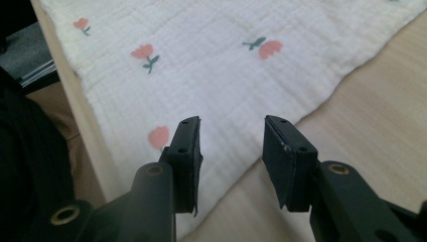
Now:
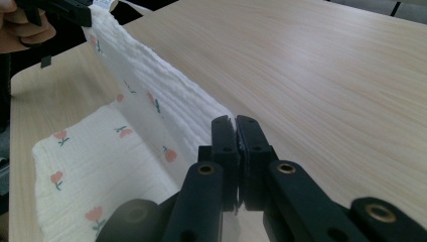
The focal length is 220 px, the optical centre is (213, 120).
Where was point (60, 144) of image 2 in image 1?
out of view
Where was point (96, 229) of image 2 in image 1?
[148, 66]
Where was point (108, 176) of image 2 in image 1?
[150, 18]
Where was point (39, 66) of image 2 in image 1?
out of view
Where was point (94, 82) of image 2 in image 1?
out of view
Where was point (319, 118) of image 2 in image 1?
out of view
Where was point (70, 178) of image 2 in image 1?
[100, 23]
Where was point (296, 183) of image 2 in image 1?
on the gripper
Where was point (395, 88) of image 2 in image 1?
out of view
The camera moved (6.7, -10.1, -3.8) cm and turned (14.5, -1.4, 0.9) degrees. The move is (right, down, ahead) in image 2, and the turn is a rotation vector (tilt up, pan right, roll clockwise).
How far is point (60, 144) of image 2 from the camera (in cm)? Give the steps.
Same point in image 1: out of view, so can't triangulate
Depth ≈ 29.5 cm
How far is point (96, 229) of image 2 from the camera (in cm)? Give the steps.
Same point in image 1: (148, 66)
Lens distortion: small
Without the rotation = (148, 66) rotated by (-14.5, 1.4, -0.9) degrees = (155, 124)
Parallax in y = 124 - 229 = -105 px
Pixels from centre = 124 - 120 = 4 px
Depth = (focal length · move down - pixels from centre · move ahead) / parallax = (220 · (-10.1) - 4 · (-3.8)) / (-105) = (-2222 - (-15.2)) / (-105) = -2206.8 / (-105) = 21.0 cm
